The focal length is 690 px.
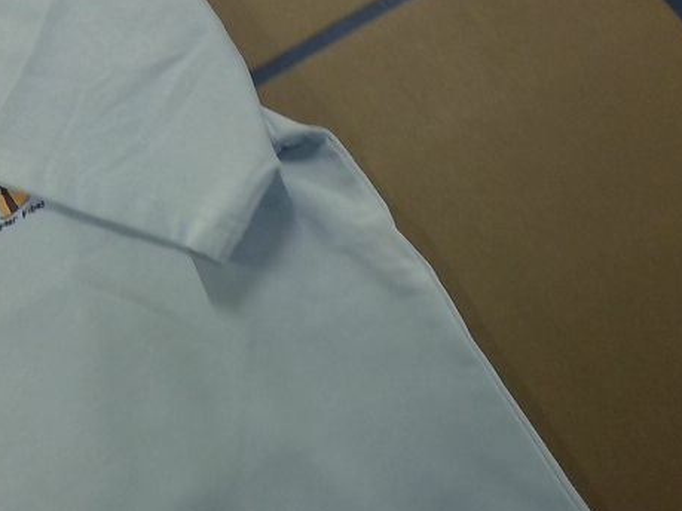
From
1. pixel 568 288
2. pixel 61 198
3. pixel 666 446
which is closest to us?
pixel 666 446

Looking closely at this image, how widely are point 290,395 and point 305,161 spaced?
106 mm

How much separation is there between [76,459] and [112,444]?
18mm

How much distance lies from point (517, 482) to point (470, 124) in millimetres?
151

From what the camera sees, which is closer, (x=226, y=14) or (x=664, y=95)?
(x=664, y=95)

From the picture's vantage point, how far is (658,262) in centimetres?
27.4

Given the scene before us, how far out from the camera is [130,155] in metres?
0.34

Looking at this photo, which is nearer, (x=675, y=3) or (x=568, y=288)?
(x=568, y=288)

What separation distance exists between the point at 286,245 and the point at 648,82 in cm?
16.7

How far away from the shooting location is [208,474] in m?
0.28

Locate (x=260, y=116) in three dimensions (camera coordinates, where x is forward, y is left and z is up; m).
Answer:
(0.313, 0.037, 0.063)

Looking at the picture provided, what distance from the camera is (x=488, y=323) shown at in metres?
0.28

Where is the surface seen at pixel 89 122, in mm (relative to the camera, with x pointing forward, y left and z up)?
(347, 129, 68)

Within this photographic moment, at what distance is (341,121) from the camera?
0.32 m

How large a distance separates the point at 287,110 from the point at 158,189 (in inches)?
2.84

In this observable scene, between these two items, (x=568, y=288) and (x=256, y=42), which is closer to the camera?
(x=568, y=288)

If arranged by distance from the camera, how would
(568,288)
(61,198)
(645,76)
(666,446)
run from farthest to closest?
(61,198) > (645,76) > (568,288) > (666,446)

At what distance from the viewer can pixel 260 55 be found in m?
0.34

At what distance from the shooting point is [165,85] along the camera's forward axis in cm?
34.0

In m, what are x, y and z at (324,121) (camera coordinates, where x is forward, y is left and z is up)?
(0.324, 0.008, 0.063)

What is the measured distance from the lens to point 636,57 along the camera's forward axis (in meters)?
0.30

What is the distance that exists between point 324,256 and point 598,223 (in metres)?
0.11

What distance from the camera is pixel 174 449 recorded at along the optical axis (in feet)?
0.94
